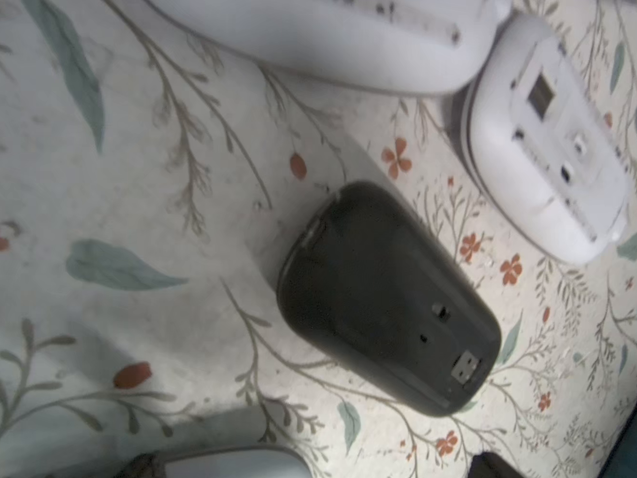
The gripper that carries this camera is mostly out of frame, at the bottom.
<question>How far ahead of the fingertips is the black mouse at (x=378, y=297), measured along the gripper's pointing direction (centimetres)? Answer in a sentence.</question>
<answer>Only counting the approach direction, the black mouse at (x=378, y=297) is forward of the fingertip plane by 2.9 centimetres.</answer>
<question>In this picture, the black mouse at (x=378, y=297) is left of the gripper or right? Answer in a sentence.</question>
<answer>With the gripper as reference, the black mouse at (x=378, y=297) sits to the right.</answer>
